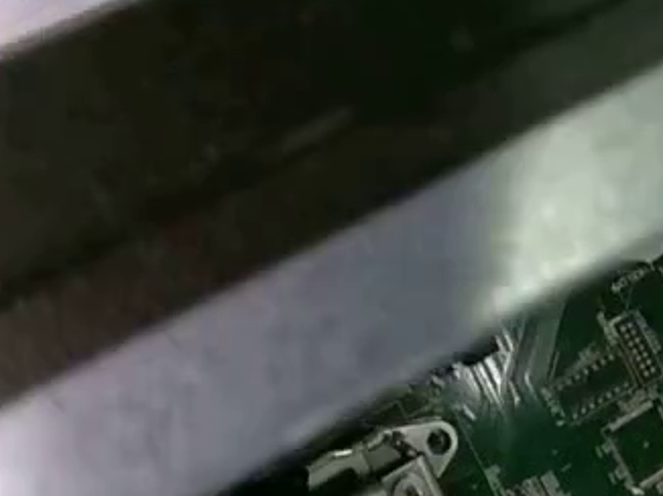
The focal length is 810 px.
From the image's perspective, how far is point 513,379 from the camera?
197 mm

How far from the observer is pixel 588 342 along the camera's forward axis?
20.3 centimetres

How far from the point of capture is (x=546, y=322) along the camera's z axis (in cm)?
20.0

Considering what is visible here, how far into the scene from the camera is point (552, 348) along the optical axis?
200 millimetres

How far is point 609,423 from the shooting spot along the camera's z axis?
0.203 m

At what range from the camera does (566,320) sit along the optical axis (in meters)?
0.201

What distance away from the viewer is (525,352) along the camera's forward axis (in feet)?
0.651

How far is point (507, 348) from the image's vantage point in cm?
19.7
